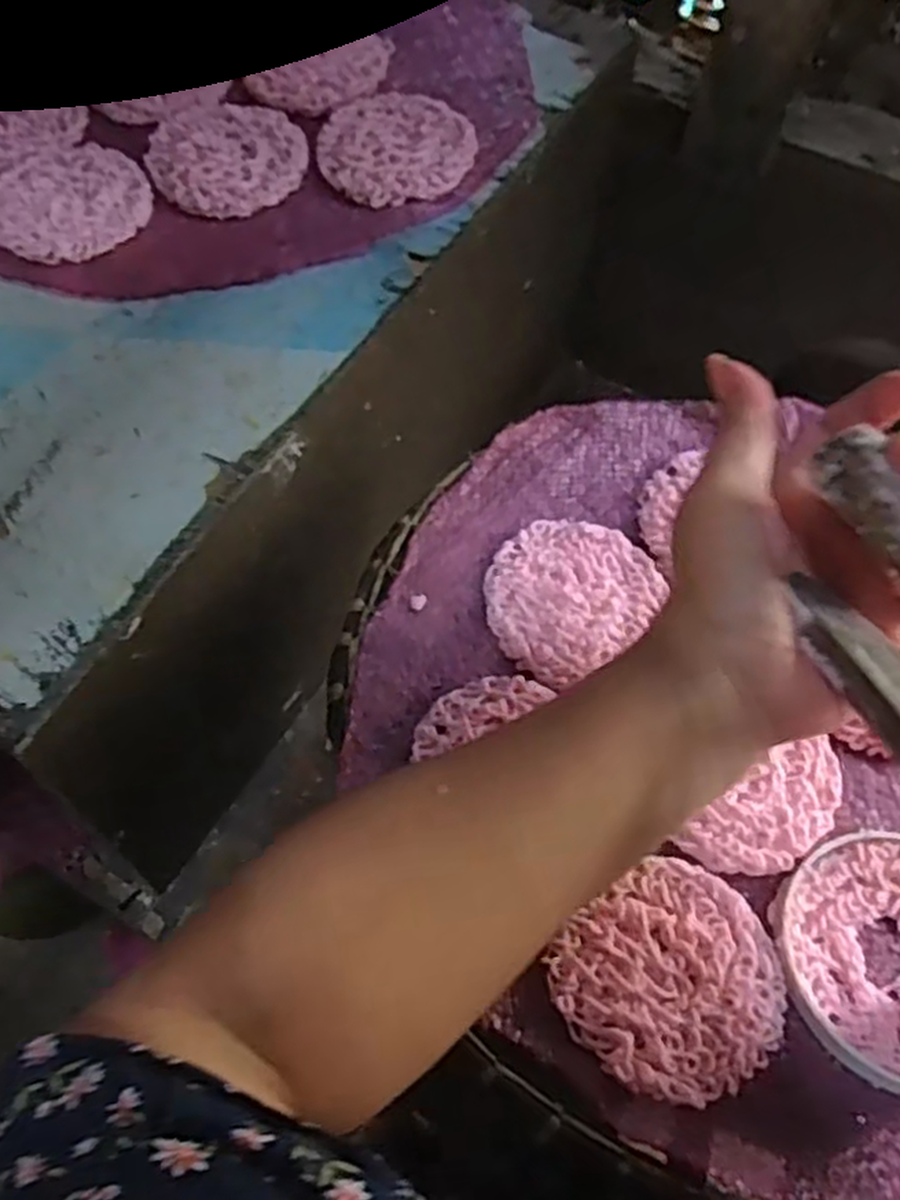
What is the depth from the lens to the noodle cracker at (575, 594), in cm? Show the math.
Opposite edges: (502, 652), (640, 548)
Real span across the view ≈ 7.3 cm
Span in the image = √((640 - 502)² + (652 - 548)²) = 173 px
Focal length ≈ 880 px
Distance from the camera = focal length · real span / span in the image = 880 · 7.3 / 173 = 37.1 cm
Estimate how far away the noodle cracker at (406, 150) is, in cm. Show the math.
Opposite edges: (314, 150), (479, 150)
Real span across the view ≈ 8.6 cm
Span in the image = 479 - 314 = 165 px
Distance from the camera = focal length · real span / span in the image = 880 · 8.6 / 165 = 45.9 cm
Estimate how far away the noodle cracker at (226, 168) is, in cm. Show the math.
Opposite edges: (143, 159), (310, 159)
Real span across the view ≈ 8.6 cm
Span in the image = 310 - 143 = 167 px
Distance from the camera = focal length · real span / span in the image = 880 · 8.6 / 167 = 45.3 cm
